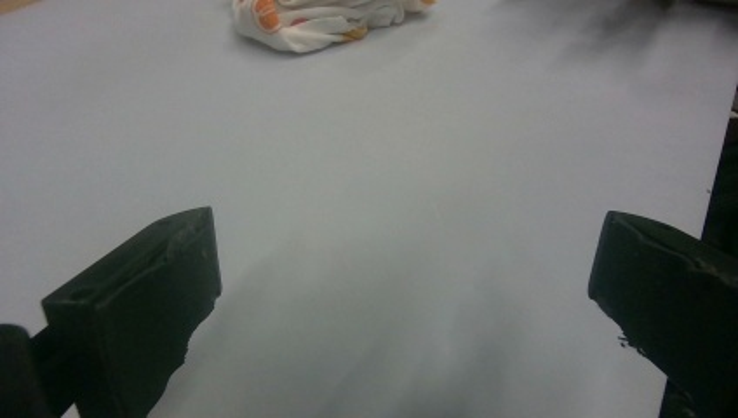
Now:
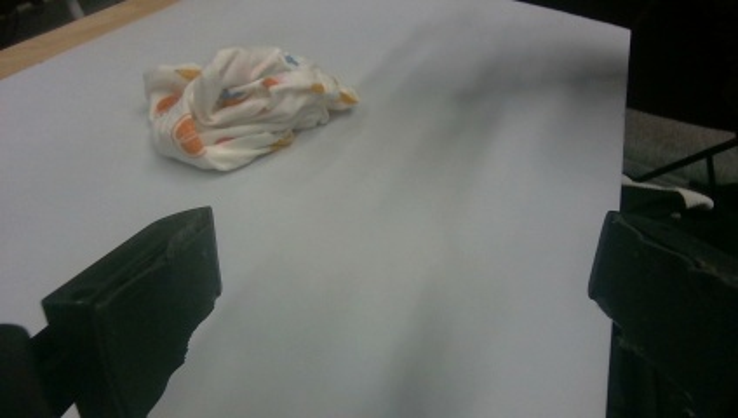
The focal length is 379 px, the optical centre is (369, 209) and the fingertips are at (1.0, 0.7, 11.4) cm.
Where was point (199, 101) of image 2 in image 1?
out of view
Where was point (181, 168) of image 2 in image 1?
[256, 48]
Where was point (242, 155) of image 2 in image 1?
[316, 39]
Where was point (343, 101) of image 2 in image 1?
[421, 1]
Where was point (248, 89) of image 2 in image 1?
out of view
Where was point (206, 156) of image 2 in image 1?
[281, 32]
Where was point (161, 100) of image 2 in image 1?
out of view
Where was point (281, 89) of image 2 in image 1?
out of view
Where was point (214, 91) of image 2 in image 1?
out of view
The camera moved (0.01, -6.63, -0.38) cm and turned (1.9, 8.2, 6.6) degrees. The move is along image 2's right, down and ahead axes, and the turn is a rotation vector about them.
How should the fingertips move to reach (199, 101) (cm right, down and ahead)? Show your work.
Match in image 1: out of view, so can't triangulate
Depth ≈ 24.9 cm
Right of the camera = (x - centre x) × depth / focal length = (199 - 369) × 24.9 / 379 = -11.2 cm
Down from the camera = (y - centre y) × depth / focal length = (101 - 209) × 24.9 / 379 = -7.1 cm
From the fingertips = (right, down, depth) - fingertips = (-11.2, -7.1, 24.9) - (1.0, 0.7, 11.4) = (-12.2, -7.8, 13.5) cm
Is that point where the fingertips would close? no
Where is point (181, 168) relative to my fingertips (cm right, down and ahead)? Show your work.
Match in image 1: (256, 48)
Lens distortion: small
Without the rotation = (256, 48) rotated by (-1.9, -8.2, -6.6) degrees = (178, 71)
Shift in y = 71 - 168 = -97 px
Pixels from centre = 71 - 209 = -138 px
Depth = (focal length × move down - pixels from centre × move ahead) / shift = (379 × (-6.63) - (-138) × (-0.38)) / (-97) = (-2512.77 - 52.44) / (-97) = -2565.21 / (-97) = 26.4 cm
Right of the camera = (x - centre x) × depth / focal length = (181 - 369) × 26.4 / 379 = -13.1 cm
Down from the camera = (y - centre y) × depth / focal length = (168 - 209) × 26.4 / 379 = -2.9 cm
From the fingertips = (right, down, depth) - fingertips = (-13.1, -2.9, 26.4) - (1.0, 0.7, 11.4) = (-14.1, -3.6, 15.0) cm
Is that point where the fingertips would close? no
